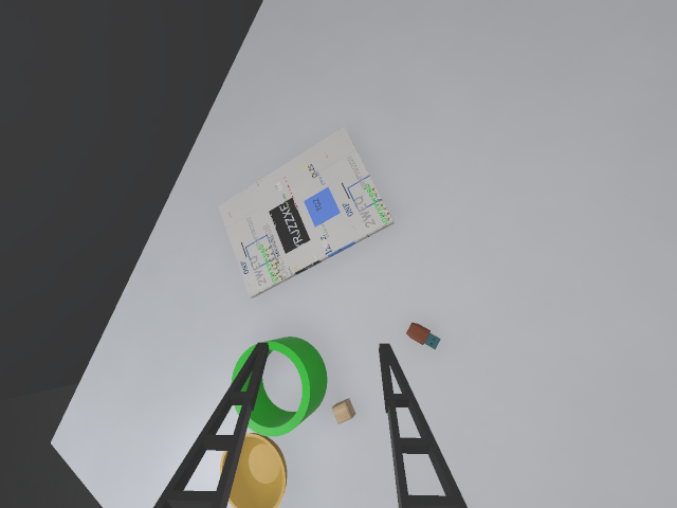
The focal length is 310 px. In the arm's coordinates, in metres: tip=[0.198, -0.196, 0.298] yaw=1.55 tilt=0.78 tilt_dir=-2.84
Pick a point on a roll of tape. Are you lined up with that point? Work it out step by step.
Roll of tape: at (312, 385)
Where the gripper would land if lowered straight down: (391, 321)
Error right in the image ≈ -0.074 m
Error up in the image ≈ -0.063 m
Image right, in the arm's axes = (cos(yaw), sin(yaw)) = (cos(1.55), sin(1.55)) = (0.021, 1.000)
Image up, in the arm's axes = (-sin(yaw), cos(yaw)) = (-1.000, 0.021)
Move = error right × image right + error up × image up = -0.074 × (0.021, 1.000) + (-0.063) × (-1.000, 0.021) = (0.061, -0.075) m
Goal = tip + move = (0.198, -0.196) + (0.061, -0.075) = (0.259, -0.271) m
Length of the move = √(0.061² + (-0.075)²) = 0.097 m
Lined up (within 0.02 m)? 0.097 ≥ 0.02, so no
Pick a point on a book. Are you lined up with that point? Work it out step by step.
Book: at (303, 214)
Where the gripper would land if lowered straight down: (391, 321)
Error right in the image ≈ -0.104 m
Error up in the image ≈ 0.127 m
Image right, in the arm's axes = (cos(yaw), sin(yaw)) = (cos(1.55), sin(1.55)) = (0.021, 1.000)
Image up, in the arm's axes = (-sin(yaw), cos(yaw)) = (-1.000, 0.021)
Move = error right × image right + error up × image up = -0.104 × (0.021, 1.000) + 0.127 × (-1.000, 0.021) = (-0.129, -0.101) m
Goal = tip + move = (0.198, -0.196) + (-0.129, -0.101) = (0.069, -0.297) m
Length of the move = √((-0.129)² + (-0.101)²) = 0.164 m
Lined up (within 0.02 m)? 0.164 ≥ 0.02, so no
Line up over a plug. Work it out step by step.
Plug: at (422, 336)
Where the gripper would land if lowered straight down: (391, 321)
Error right in the image ≈ 0.033 m
Error up in the image ≈ -0.013 m
Image right, in the arm's axes = (cos(yaw), sin(yaw)) = (cos(1.55), sin(1.55)) = (0.021, 1.000)
Image up, in the arm's axes = (-sin(yaw), cos(yaw)) = (-1.000, 0.021)
Move = error right × image right + error up × image up = 0.033 × (0.021, 1.000) + (-0.013) × (-1.000, 0.021) = (0.014, 0.033) m
Goal = tip + move = (0.198, -0.196) + (0.014, 0.033) = (0.212, -0.163) m
Length of the move = √(0.014² + 0.033²) = 0.036 m
Lined up before moving (within 0.02 m)? 0.036 ≥ 0.02, so no
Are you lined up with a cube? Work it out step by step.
Cube: at (343, 411)
Where the gripper would land if lowered straight down: (391, 321)
Error right in the image ≈ -0.049 m
Error up in the image ≈ -0.092 m
Image right, in the arm's axes = (cos(yaw), sin(yaw)) = (cos(1.55), sin(1.55)) = (0.021, 1.000)
Image up, in the arm's axes = (-sin(yaw), cos(yaw)) = (-1.000, 0.021)
Move = error right × image right + error up × image up = -0.049 × (0.021, 1.000) + (-0.092) × (-1.000, 0.021) = (0.091, -0.051) m
Goal = tip + move = (0.198, -0.196) + (0.091, -0.051) = (0.289, -0.247) m
Length of the move = √(0.091² + (-0.051)²) = 0.104 m
Lined up (within 0.02 m)? 0.104 ≥ 0.02, so no
